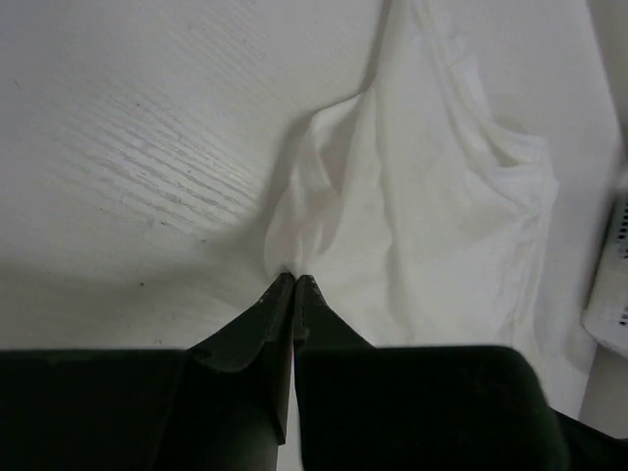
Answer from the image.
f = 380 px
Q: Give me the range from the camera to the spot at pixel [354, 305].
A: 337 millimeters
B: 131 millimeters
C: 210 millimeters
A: C: 210 millimeters
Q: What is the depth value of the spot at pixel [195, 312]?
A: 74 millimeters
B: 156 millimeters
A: B: 156 millimeters
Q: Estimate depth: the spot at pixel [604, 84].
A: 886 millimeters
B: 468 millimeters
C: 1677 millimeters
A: B: 468 millimeters
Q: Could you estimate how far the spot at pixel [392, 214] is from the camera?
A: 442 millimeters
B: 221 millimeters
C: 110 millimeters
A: B: 221 millimeters
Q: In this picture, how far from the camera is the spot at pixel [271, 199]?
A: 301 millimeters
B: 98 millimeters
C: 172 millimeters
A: C: 172 millimeters
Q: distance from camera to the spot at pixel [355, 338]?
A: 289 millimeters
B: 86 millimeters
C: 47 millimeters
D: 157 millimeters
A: B: 86 millimeters
